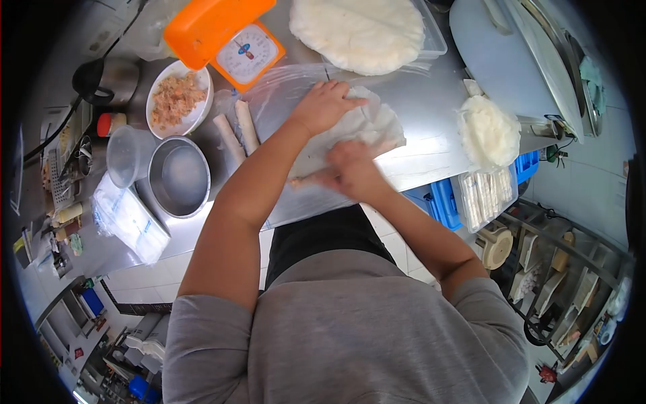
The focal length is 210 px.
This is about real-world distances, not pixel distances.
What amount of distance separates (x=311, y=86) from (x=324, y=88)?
1.78 inches

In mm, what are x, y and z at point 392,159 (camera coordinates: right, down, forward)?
(143, -103, 417)

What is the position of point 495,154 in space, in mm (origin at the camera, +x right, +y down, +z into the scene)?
(471, -147, 416)

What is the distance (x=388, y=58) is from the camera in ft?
1.015

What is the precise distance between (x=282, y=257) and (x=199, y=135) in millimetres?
316

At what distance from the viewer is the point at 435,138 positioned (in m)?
0.420

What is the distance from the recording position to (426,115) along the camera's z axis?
0.401 meters

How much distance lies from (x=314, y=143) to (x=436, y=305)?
0.359 meters

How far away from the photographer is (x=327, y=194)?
1.468ft

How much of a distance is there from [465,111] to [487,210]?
0.460 meters

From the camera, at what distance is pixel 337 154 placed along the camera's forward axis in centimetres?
36.4

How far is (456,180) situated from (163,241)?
95.3cm

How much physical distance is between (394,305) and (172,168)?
0.475 metres

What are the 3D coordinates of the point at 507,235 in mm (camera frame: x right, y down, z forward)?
(1255, 193, 1003)

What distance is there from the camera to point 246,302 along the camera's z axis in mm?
179

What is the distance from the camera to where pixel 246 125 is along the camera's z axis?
357 millimetres

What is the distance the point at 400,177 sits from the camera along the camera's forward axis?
43.3 cm

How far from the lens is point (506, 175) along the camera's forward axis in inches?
24.51
